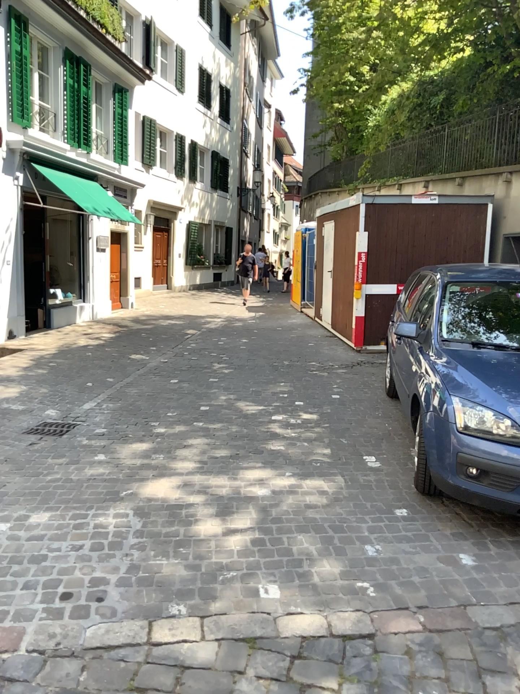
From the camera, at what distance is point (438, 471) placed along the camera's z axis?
10.8 feet

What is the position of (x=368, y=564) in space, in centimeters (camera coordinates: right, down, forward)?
(54, 110, 291)

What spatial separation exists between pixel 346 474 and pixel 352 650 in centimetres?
181

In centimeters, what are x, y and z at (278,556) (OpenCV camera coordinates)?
(9, 108, 295)

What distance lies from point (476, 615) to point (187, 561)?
1367 millimetres

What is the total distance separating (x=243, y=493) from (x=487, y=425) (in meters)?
1.54

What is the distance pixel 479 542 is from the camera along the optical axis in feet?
10.3

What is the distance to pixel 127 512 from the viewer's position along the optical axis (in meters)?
3.40

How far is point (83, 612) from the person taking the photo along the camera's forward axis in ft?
8.08

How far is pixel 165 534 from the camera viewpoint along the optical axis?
124 inches

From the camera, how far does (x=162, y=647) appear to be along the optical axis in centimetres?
226

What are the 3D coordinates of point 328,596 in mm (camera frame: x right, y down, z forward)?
(304, 1149, 2633)

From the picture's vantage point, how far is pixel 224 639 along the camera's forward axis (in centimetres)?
232

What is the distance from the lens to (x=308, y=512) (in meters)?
3.43

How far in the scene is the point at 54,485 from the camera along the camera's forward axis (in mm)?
3785
